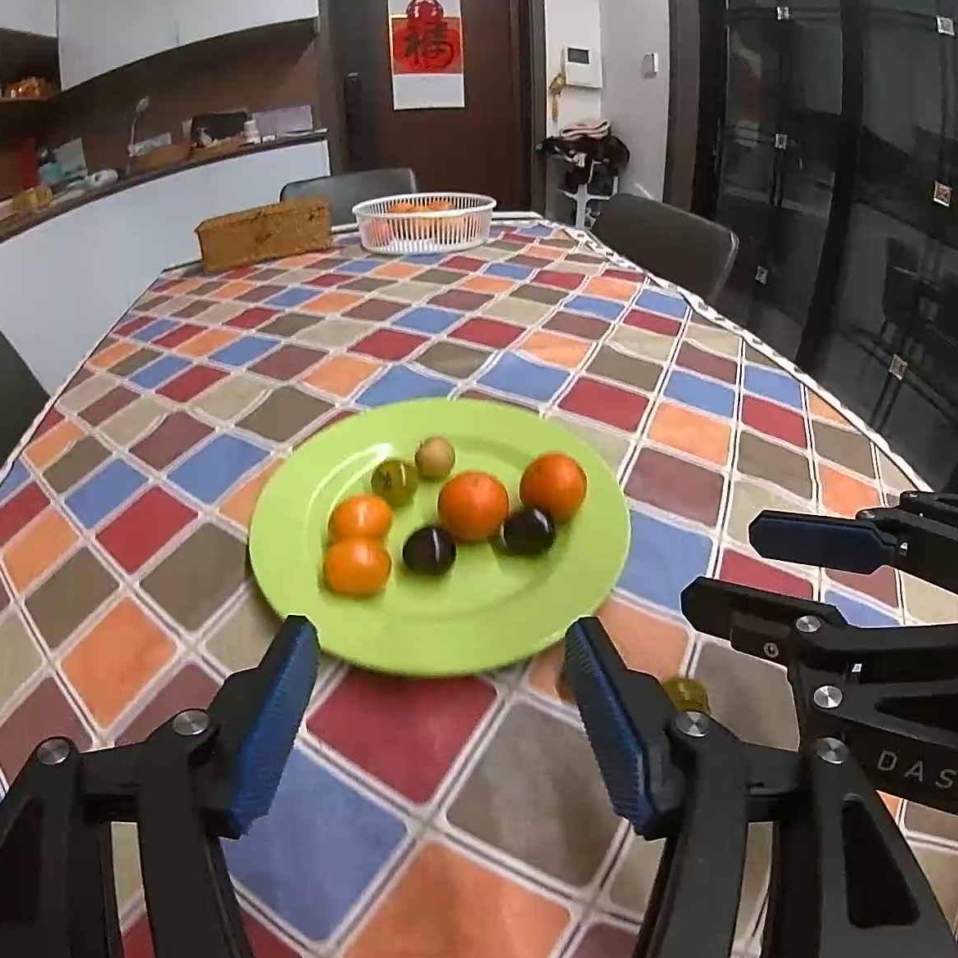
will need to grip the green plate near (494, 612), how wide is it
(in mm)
211 mm.
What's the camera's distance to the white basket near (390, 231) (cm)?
77.6 cm.
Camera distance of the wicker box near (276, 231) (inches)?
31.2 in.
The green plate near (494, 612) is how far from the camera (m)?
0.240 m.
